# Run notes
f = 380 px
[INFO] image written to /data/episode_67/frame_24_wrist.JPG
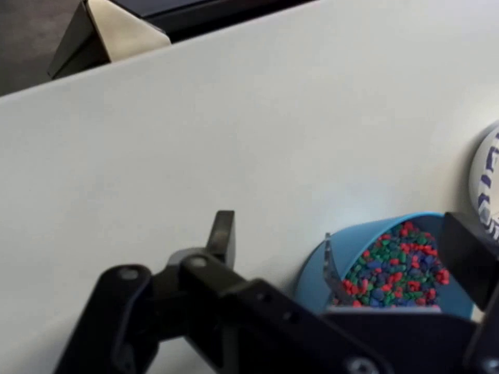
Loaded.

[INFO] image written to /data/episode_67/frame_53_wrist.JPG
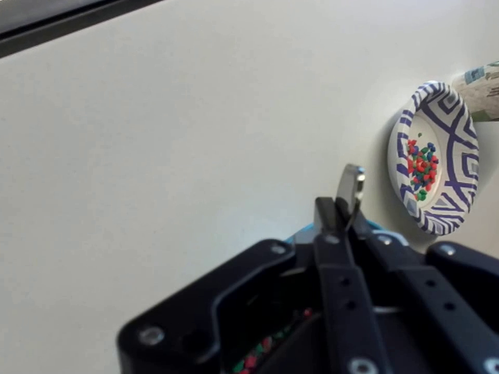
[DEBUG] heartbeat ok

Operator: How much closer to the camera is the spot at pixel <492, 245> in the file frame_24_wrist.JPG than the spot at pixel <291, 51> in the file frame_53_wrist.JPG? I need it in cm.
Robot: 17
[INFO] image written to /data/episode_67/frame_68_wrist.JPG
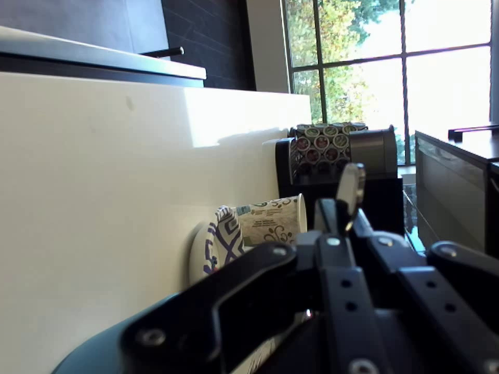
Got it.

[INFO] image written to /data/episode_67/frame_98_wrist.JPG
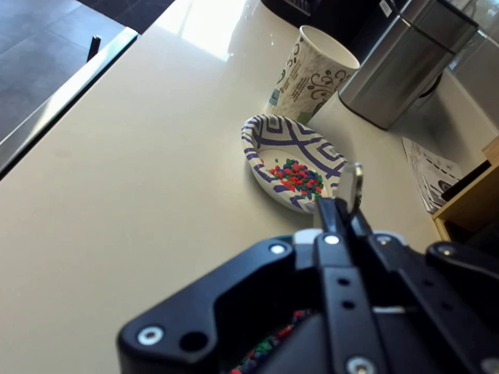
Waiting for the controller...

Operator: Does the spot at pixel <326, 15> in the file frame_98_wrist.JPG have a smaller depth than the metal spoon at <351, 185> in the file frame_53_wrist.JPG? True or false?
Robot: False.
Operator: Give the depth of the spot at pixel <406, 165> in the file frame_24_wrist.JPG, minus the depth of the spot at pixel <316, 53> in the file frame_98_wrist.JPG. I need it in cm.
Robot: -9
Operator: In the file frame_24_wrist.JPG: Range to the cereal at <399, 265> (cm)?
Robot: 29
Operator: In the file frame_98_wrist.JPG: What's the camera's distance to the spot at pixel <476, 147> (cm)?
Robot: 71
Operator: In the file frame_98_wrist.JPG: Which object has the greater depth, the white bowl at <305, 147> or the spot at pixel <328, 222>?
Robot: white bowl at <305, 147>
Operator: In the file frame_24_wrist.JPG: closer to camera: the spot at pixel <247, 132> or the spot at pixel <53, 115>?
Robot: spot at pixel <53, 115>
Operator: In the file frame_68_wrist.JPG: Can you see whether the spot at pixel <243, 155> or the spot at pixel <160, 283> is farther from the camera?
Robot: spot at pixel <243, 155>
